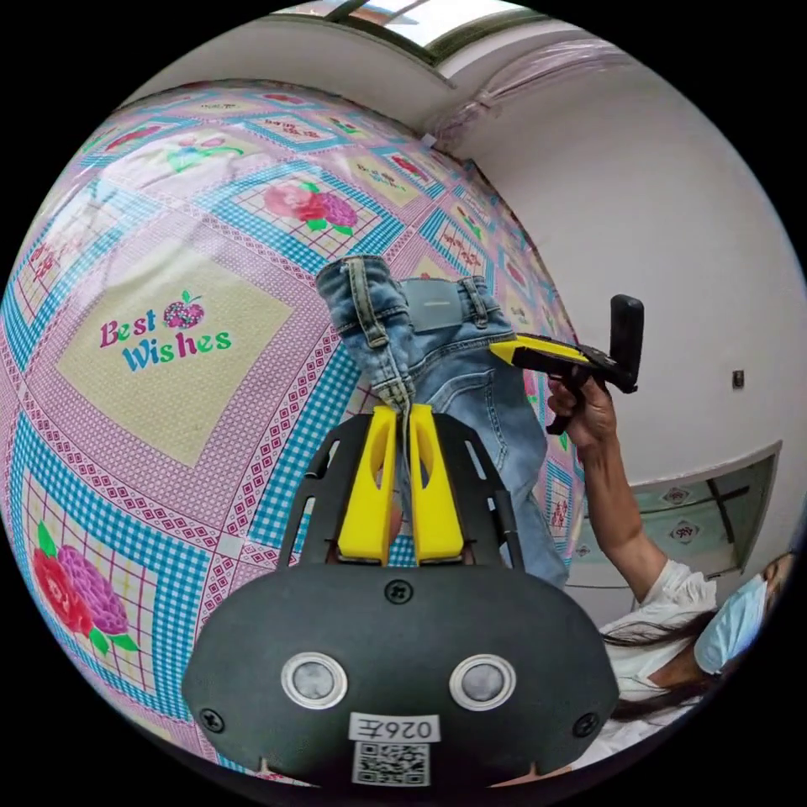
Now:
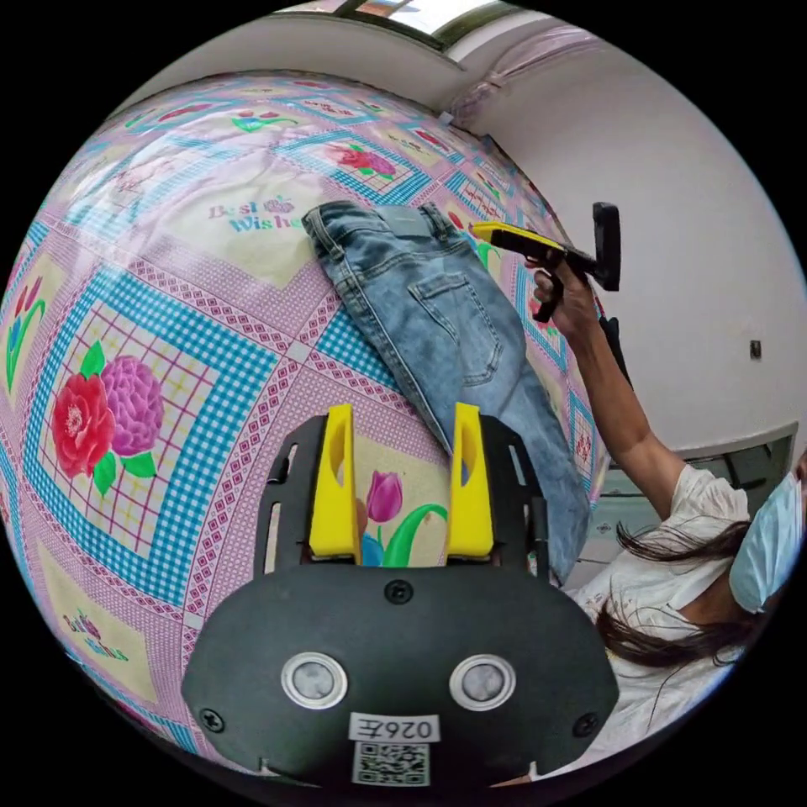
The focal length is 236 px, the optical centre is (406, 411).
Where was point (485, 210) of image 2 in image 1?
[465, 259]
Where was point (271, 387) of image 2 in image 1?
[211, 587]
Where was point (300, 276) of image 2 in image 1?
[213, 439]
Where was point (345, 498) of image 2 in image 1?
moved
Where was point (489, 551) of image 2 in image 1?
on the gripper
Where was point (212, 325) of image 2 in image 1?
[132, 520]
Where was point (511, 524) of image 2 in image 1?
on the gripper
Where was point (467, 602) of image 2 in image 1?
on the gripper
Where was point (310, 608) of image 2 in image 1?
on the gripper
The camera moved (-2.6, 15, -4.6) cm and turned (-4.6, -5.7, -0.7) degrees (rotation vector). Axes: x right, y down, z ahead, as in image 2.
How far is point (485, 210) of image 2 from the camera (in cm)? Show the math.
Match in image 1: (465, 259)
Lens distortion: too large to triangulate
Depth ≈ 49.0 cm
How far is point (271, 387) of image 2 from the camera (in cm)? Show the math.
Match in image 1: (211, 587)
Lens distortion: too large to triangulate
Depth ≈ 18.8 cm
